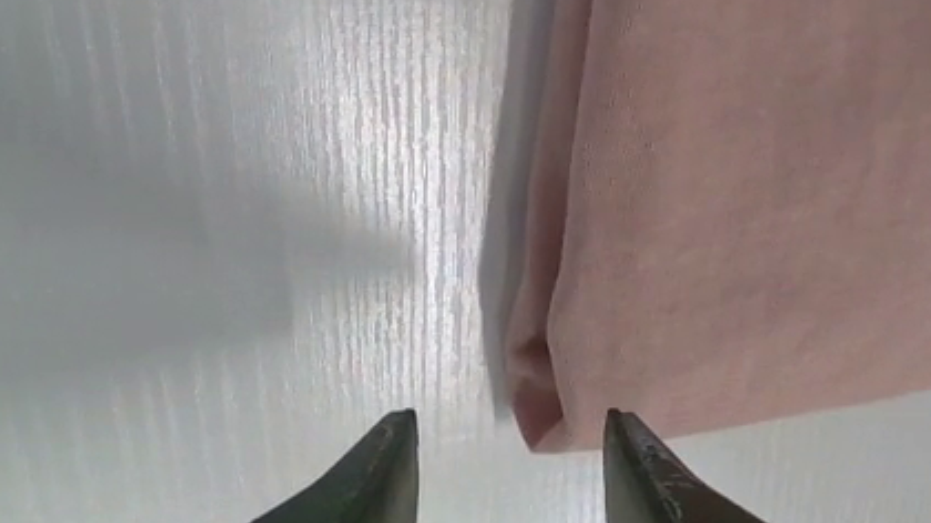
Input: What depth does the camera see the pink cloth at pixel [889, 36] at? Report lengths in meters.
Output: 0.192
Input: How far does the pink cloth sit to either side of the jaws? Report lengths in meters. Positive means left.
Output: -0.088
